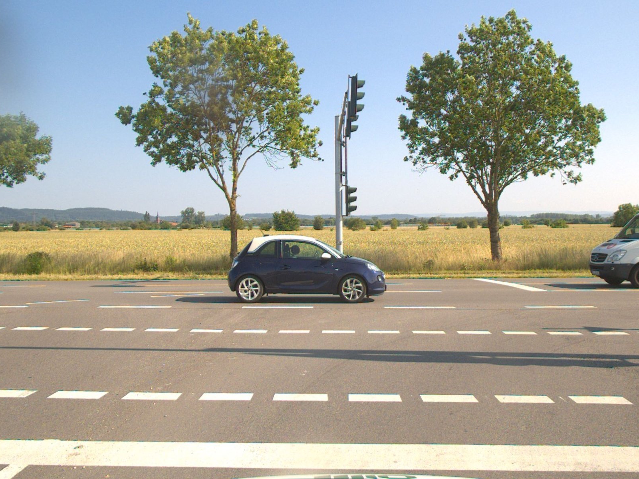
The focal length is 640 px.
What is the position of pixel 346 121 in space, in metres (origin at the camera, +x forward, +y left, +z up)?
(22.88, -0.98, 3.99)

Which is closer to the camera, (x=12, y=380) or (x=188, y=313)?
(x=12, y=380)

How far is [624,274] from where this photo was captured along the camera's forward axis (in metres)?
18.5

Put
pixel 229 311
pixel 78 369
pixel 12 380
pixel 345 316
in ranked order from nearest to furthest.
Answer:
pixel 12 380 < pixel 78 369 < pixel 345 316 < pixel 229 311

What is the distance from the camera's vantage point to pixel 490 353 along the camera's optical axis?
806 cm

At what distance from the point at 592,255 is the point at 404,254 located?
711 inches

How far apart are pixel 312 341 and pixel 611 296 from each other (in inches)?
387

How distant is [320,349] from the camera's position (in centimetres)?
850

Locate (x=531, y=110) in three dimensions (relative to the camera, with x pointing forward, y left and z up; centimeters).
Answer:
(3061, -1013, 588)

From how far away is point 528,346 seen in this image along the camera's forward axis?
865 centimetres

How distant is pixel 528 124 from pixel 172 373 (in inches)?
1109

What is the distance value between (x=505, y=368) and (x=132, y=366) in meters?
4.23

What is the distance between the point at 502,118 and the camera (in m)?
32.0

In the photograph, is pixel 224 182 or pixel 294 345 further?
pixel 224 182

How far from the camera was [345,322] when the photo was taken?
11.0 m

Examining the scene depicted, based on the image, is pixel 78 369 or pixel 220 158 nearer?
pixel 78 369

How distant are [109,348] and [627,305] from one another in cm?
1061

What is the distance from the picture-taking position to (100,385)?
21.3 feet

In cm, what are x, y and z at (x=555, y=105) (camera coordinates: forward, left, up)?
(3369, -1244, 672)

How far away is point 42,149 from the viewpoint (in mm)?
36614

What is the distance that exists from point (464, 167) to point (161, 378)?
29896 millimetres

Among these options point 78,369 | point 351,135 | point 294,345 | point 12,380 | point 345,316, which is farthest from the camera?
point 351,135

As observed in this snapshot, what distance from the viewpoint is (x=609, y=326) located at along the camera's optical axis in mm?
10321
